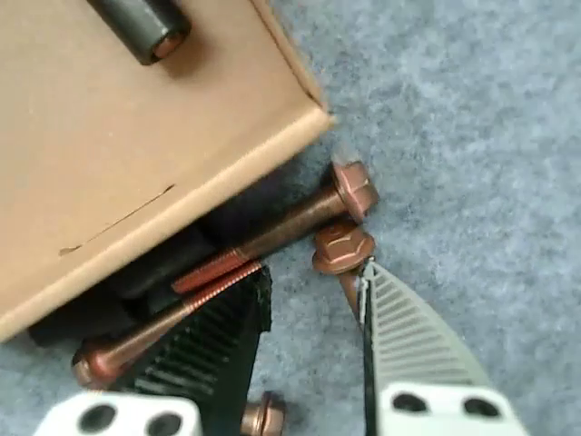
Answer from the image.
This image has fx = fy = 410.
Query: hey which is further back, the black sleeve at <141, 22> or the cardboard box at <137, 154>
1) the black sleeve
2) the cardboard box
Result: 2
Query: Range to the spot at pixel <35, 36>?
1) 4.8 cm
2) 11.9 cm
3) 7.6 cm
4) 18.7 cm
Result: 2
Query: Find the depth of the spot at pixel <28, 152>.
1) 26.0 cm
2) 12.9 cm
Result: 2
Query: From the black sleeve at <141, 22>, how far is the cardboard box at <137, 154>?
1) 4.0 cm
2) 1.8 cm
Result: 1
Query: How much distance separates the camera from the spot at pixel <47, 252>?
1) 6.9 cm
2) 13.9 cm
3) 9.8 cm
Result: 2
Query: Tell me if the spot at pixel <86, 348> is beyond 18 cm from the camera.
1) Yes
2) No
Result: 2
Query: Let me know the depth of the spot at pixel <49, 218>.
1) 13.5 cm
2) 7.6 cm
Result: 1
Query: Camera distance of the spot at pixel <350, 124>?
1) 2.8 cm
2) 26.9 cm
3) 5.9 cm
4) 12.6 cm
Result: 4
